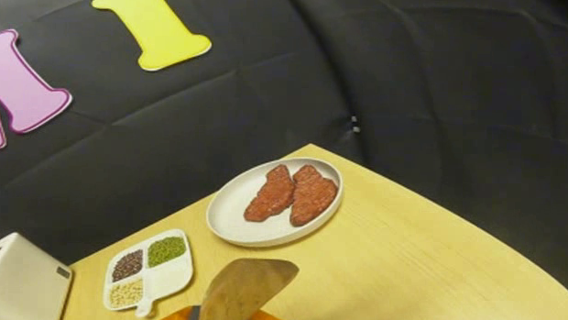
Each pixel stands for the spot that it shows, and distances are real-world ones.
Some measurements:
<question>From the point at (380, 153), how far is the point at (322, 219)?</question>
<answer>543 mm.</answer>
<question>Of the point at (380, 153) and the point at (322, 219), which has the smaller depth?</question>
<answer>The point at (322, 219).</answer>
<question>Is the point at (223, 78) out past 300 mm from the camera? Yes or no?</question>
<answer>Yes.</answer>
